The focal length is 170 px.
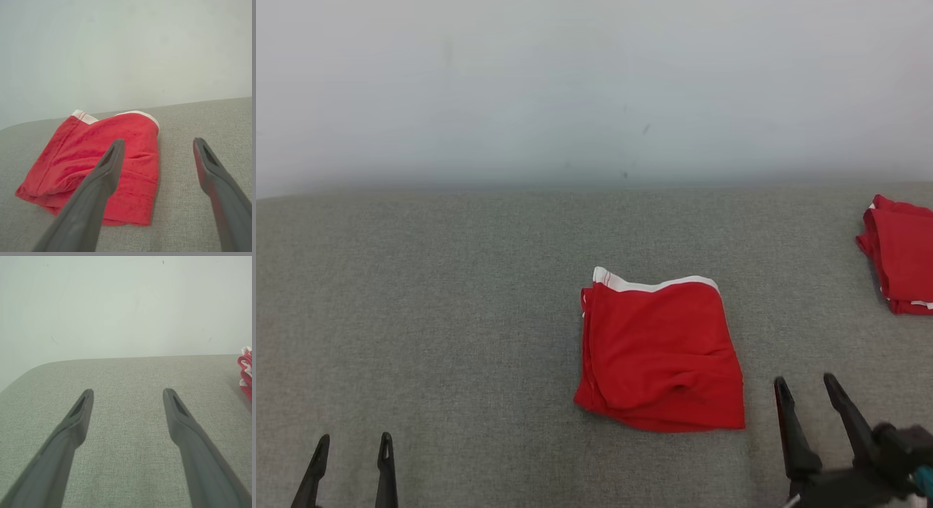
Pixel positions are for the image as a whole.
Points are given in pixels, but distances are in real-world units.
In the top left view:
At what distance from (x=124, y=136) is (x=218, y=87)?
0.440 meters

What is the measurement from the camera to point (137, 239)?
0.159 metres

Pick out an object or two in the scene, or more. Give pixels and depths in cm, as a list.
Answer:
- garment (73,154): 25.3 cm

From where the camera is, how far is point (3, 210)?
0.251 metres

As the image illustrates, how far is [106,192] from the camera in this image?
3.31 inches

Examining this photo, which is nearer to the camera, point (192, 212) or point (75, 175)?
point (192, 212)

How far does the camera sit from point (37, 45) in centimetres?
69.9

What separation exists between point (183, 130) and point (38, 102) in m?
0.703

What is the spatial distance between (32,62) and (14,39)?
0.094 meters

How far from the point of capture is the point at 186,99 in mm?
584

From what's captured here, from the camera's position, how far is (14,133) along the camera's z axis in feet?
1.645

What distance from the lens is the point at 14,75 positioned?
2.610 feet

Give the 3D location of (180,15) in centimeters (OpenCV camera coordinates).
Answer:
(15.4, -31.8, 48.9)

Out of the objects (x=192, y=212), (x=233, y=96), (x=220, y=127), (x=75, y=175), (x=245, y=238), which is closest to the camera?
(x=245, y=238)

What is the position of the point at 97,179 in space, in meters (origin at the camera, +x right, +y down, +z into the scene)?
(-0.013, 0.025, 0.082)

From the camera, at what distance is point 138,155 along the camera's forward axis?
0.717 feet

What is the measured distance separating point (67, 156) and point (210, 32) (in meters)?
0.503

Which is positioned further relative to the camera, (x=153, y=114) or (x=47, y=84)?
(x=47, y=84)
